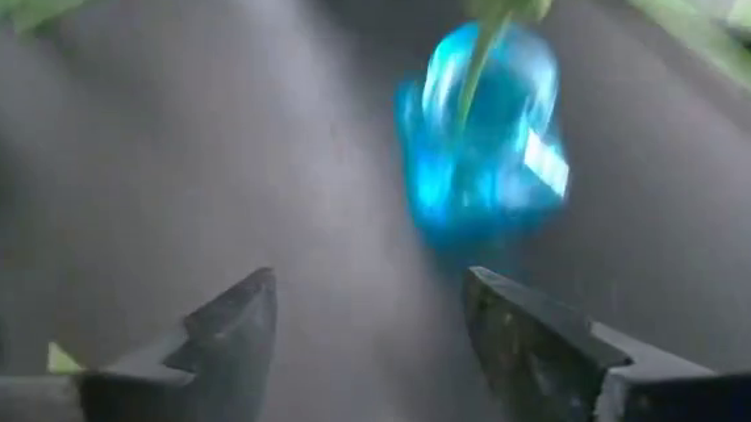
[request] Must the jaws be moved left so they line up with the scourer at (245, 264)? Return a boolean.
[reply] I don't see any scourer in this image.
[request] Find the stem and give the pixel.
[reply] (476, 66)
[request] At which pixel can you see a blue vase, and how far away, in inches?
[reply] (482, 141), 6 inches
